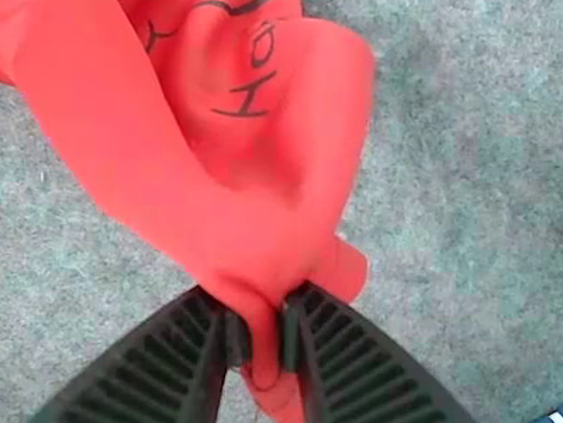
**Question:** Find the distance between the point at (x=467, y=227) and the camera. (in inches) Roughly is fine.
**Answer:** roughly 11 in

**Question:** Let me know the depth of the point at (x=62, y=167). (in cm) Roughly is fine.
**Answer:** roughly 25 cm

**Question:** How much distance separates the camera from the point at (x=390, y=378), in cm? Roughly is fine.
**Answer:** roughly 10 cm

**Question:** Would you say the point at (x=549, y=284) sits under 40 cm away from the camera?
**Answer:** yes

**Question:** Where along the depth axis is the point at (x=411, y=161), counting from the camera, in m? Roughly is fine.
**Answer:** roughly 0.27 m

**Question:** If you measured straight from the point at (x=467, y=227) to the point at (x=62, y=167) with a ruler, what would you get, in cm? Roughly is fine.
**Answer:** roughly 17 cm

